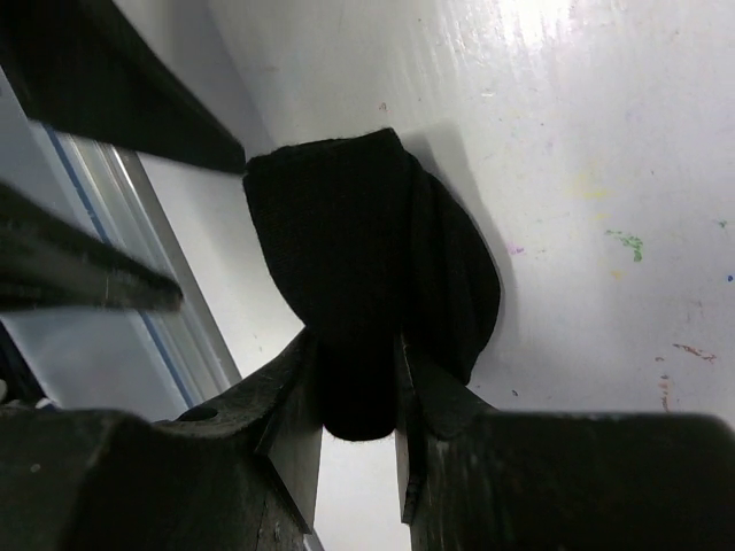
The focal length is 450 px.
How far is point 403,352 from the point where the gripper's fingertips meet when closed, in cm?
4.1

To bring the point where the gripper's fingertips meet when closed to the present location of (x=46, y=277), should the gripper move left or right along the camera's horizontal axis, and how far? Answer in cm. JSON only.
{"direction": "left", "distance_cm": 7.8}

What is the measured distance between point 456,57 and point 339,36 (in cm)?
4.0

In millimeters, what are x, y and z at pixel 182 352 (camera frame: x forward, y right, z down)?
(295, -128, 52)

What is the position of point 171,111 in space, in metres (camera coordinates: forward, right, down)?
(0.144, -0.066, -0.052)

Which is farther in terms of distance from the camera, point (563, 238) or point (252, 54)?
point (252, 54)

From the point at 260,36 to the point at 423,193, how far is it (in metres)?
0.085

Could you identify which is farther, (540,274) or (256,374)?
(540,274)

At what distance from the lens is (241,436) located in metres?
0.057

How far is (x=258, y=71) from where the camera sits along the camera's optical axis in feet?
0.525

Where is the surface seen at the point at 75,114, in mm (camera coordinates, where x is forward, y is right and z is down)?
(151, -102, -54)

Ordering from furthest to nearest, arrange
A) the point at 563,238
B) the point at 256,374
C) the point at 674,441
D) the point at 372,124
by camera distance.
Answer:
the point at 372,124 > the point at 563,238 > the point at 256,374 > the point at 674,441

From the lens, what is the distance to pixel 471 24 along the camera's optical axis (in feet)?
0.366

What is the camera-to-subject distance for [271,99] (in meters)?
0.162

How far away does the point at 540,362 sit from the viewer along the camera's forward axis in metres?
0.140

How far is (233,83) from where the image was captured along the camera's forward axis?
0.170m

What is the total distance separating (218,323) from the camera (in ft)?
0.832

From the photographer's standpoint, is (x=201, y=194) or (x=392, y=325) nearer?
(x=392, y=325)

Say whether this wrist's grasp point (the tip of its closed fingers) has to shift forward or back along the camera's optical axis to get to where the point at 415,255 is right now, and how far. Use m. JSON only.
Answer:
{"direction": "back", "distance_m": 0.028}

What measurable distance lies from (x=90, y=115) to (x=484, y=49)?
0.129 metres

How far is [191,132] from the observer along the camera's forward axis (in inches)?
5.85

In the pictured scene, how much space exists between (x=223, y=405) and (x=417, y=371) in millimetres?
40

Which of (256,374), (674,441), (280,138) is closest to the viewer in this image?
(674,441)

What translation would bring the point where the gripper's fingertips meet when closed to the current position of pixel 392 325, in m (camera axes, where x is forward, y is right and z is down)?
(-0.027, 0.009, -0.004)

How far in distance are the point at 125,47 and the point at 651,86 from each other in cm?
13.9

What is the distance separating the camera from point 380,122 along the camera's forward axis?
0.456 feet

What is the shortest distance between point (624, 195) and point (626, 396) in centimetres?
5.9
